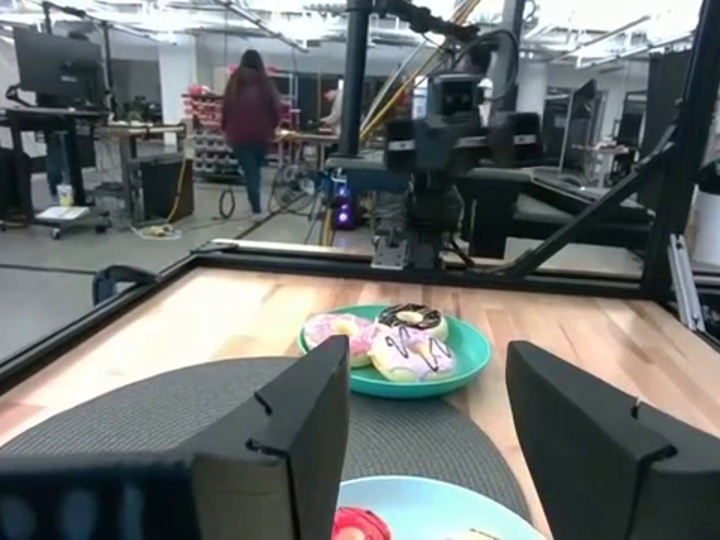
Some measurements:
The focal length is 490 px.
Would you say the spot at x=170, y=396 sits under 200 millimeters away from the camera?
no
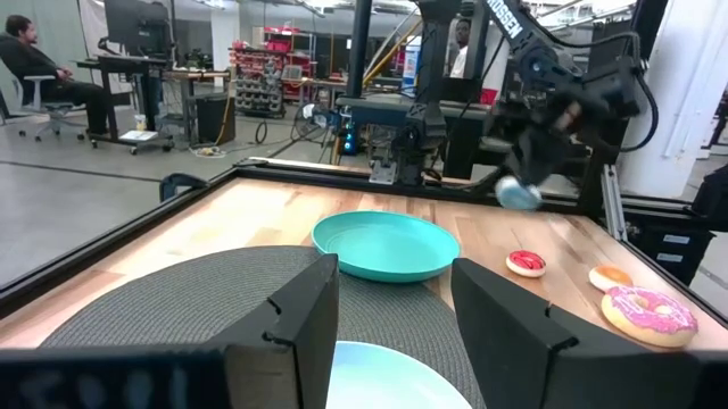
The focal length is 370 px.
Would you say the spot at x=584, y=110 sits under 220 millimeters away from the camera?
no
